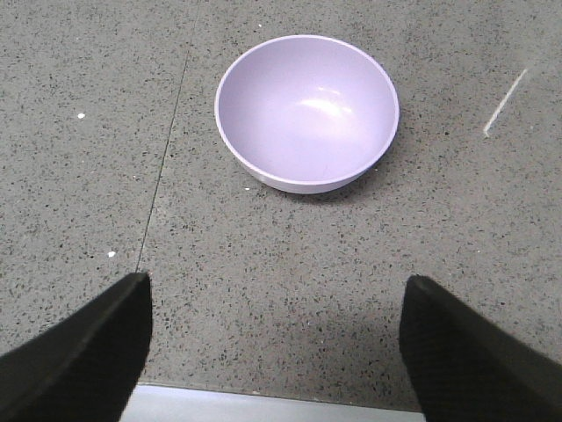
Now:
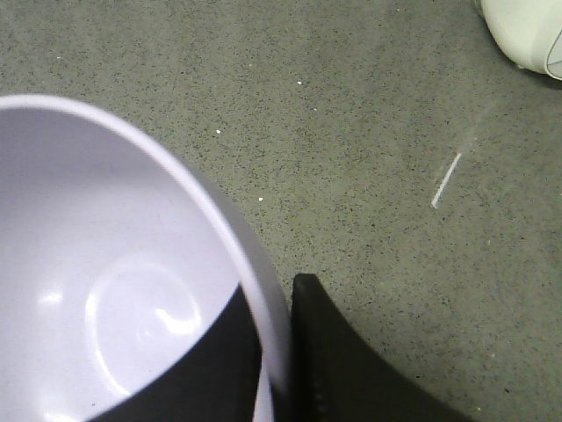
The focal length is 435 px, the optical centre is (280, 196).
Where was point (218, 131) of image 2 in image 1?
[260, 24]
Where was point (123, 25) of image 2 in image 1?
out of view
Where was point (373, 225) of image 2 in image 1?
[447, 133]
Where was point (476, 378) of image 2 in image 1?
out of view
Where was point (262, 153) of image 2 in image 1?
hidden
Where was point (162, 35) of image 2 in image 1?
out of view
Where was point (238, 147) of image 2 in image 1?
hidden
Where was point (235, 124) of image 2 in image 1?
[280, 16]
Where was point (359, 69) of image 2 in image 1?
out of view
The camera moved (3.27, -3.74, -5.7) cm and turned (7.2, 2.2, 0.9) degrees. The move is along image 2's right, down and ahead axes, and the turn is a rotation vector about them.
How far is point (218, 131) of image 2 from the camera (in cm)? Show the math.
Match in image 1: (260, 24)
Lens distortion: small
Without the rotation = (260, 24) rotated by (-7.2, -2.2, -0.9) degrees = (242, 85)
Parallax in y = 85 - 131 = -46 px
Pixels from centre = 85 - 196 = -111 px
Depth = (focal length · move down - pixels from centre · move ahead) / parallax = (435 · (-3.74) - (-111) · (-5.7)) / (-46) = (-1626.9 - 632.7) / (-46) = -2259.6 / (-46) = 49.1 cm
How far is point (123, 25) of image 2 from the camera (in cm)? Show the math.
Match in image 1: out of view, so can't triangulate
Estimated depth ≈ 59.6 cm
